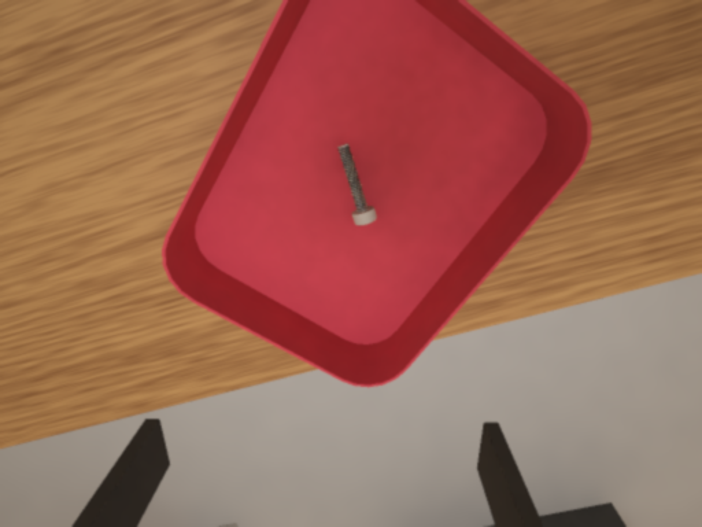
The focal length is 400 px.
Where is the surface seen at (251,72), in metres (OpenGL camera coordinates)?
(-0.072, 0.139, -0.291)

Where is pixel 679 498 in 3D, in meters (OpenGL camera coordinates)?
(1.182, -0.846, -1.437)

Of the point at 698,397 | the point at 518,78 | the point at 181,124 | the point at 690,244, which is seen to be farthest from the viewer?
the point at 698,397

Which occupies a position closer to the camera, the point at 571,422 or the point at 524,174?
the point at 524,174

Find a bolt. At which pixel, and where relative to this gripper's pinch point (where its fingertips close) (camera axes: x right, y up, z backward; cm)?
(355, 190), offset (1.2, 11.6, -27.6)

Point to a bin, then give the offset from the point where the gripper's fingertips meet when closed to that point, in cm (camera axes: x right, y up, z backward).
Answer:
[421, 162], offset (7.6, 14.4, -28.2)

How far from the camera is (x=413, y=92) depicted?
1.183 ft

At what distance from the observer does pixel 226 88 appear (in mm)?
363

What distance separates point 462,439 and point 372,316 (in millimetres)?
1088

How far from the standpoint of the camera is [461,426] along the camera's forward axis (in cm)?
131.2

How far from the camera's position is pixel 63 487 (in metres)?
1.44

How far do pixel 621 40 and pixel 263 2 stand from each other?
31.0cm

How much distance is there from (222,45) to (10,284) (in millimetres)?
353

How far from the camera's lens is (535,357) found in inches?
47.45

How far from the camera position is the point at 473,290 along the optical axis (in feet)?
1.18

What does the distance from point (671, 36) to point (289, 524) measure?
1.73 metres

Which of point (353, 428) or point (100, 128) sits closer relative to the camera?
point (100, 128)

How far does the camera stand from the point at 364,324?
45.5cm

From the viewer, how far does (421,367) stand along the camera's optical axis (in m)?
1.22
